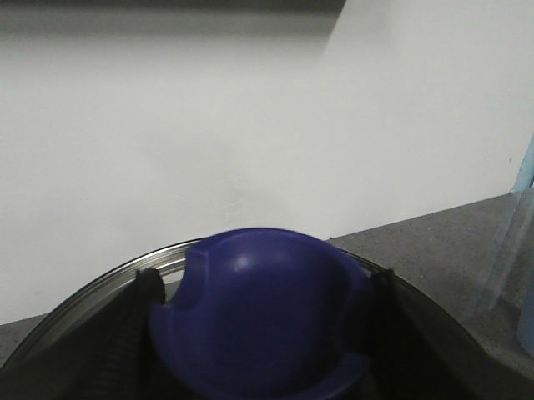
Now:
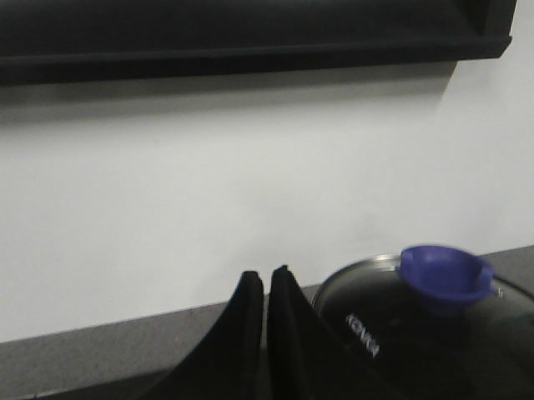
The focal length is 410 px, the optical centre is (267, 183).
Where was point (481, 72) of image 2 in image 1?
[373, 13]
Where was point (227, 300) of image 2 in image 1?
[41, 316]
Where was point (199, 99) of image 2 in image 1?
out of view
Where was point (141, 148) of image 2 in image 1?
out of view
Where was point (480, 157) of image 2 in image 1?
[368, 120]
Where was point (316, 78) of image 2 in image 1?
out of view
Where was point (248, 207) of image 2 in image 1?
[57, 189]
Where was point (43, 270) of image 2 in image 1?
out of view
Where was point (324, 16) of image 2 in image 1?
out of view
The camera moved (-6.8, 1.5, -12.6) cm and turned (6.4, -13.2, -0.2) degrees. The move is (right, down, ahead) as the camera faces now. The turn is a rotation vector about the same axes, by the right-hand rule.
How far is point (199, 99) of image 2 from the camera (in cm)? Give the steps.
Same point in image 1: out of view, so can't triangulate
Estimated depth ≈ 43.7 cm
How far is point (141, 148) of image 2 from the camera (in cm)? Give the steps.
Same point in image 1: out of view, so can't triangulate
Estimated depth ≈ 43.8 cm
